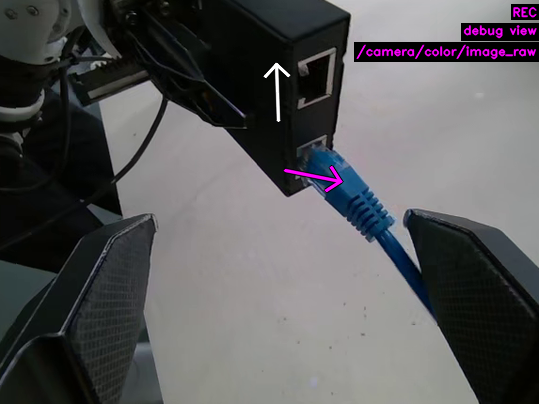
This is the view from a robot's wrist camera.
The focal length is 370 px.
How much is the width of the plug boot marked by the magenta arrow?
~0.5 in
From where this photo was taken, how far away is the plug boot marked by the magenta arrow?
~4.3 in
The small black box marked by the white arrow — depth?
~3.9 in
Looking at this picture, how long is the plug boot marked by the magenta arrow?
~1.4 in
